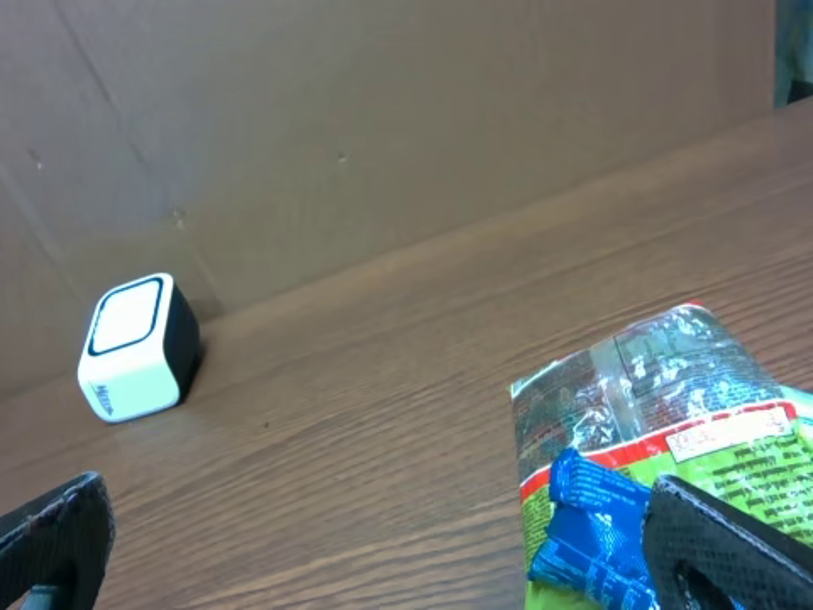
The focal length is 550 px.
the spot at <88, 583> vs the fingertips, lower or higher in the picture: lower
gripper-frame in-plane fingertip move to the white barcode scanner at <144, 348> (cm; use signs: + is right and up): [-20.7, -16.9]
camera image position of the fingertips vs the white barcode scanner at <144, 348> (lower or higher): lower
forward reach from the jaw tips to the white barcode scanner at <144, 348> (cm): 35.4
